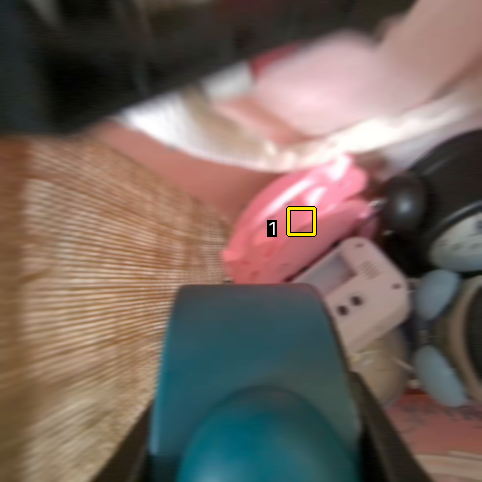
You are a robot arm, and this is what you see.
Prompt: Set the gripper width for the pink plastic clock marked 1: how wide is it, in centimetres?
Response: 9.0 cm.

